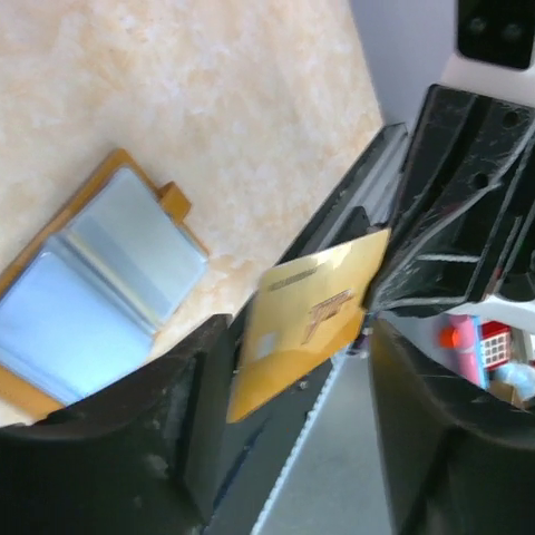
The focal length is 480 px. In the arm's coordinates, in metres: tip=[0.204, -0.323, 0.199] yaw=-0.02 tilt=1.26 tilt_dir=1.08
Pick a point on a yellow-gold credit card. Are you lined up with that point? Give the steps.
Yellow-gold credit card: at (307, 312)
Spot straight below the gripper: (278, 330)
Offset right in the picture ≈ 0.015 m
Offset up in the picture ≈ 0.006 m
Picture right, in the arm's axes = (cos(yaw), sin(yaw)) = (cos(-0.02), sin(-0.02)) = (1.000, -0.020)
Picture up, in the arm's axes = (-sin(yaw), cos(yaw)) = (0.020, 1.000)
Move = offset right · picture right + offset up · picture up = 0.015 · (1.000, -0.020) + 0.006 · (0.020, 1.000) = (0.015, 0.006) m
Target = tip + move = (0.204, -0.323) + (0.015, 0.006) = (0.219, -0.317) m
Length of the move = √(0.015² + 0.006²) = 0.016 m
Lined up (within 0.02 m)? 0.016 < 0.02, so yes
